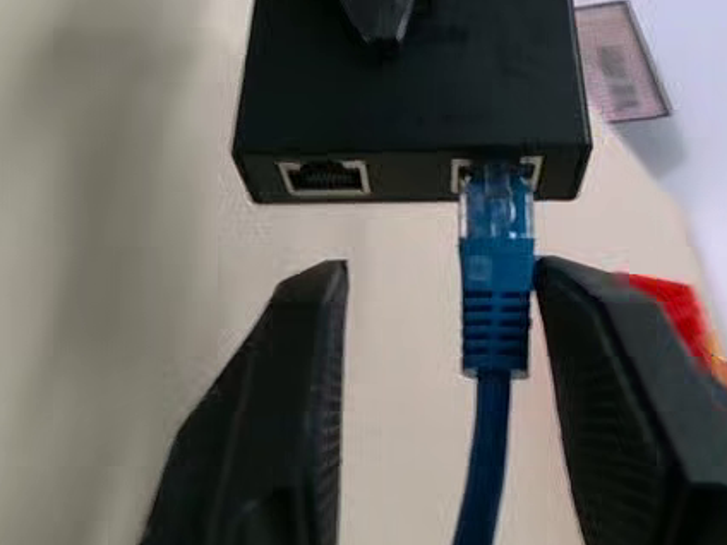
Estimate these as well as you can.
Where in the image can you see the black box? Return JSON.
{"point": [414, 81]}

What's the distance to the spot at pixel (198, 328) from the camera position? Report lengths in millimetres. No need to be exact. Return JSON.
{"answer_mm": 226}

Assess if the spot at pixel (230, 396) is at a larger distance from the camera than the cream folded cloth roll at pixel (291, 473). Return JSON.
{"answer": null}

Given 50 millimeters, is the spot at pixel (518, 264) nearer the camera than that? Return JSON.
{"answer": false}

